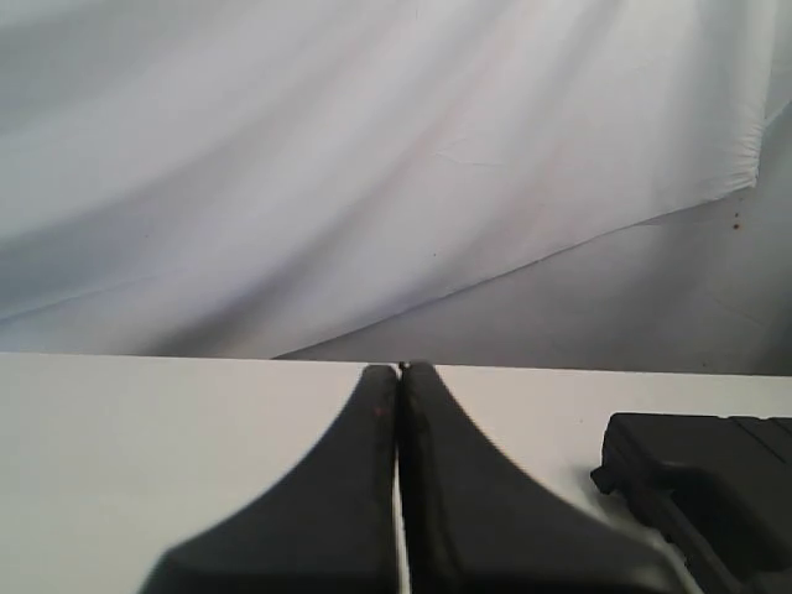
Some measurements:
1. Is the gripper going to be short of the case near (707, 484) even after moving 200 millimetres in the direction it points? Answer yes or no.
Yes
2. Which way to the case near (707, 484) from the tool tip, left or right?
I'm going with right.
